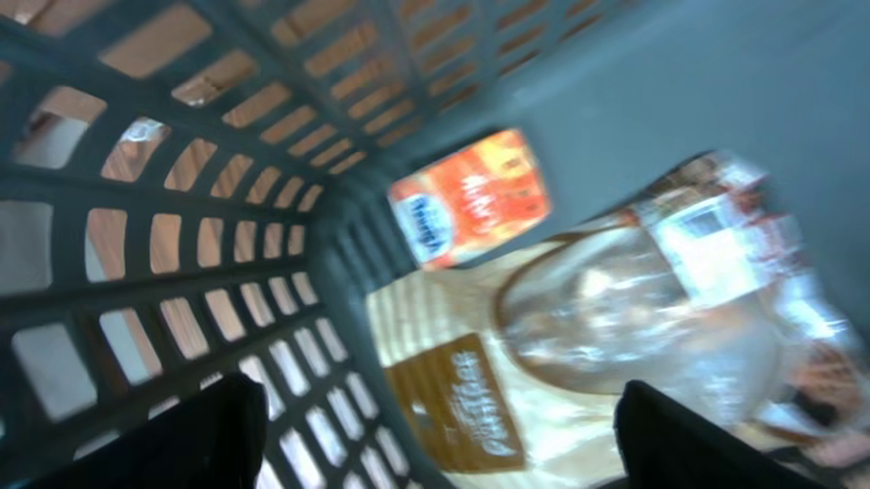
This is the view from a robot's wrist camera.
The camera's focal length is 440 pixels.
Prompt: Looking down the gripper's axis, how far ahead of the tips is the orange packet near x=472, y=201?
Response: 16.3 cm.

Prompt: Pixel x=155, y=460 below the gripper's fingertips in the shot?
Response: Yes.

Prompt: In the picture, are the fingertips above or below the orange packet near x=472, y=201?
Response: Below.

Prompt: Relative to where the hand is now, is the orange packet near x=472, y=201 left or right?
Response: Right.

